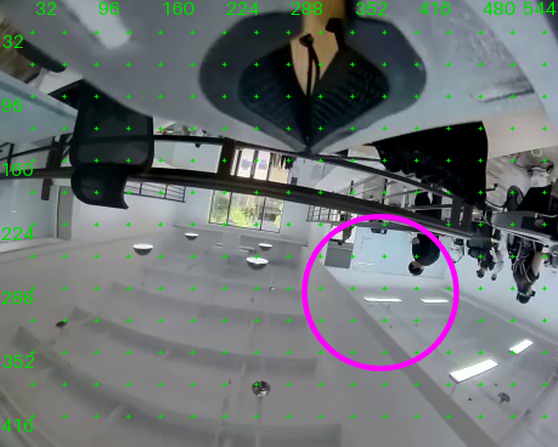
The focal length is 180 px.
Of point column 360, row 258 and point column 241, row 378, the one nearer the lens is point column 241, row 378.
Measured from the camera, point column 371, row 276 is 16 ft away.
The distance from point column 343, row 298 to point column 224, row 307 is 10 ft.
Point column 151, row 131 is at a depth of 2 ft.
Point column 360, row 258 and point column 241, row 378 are 14 ft apart.
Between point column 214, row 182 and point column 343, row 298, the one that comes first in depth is point column 214, row 182.
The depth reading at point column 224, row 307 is 14 ft.
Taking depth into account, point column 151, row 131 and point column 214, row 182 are 1 ft apart.
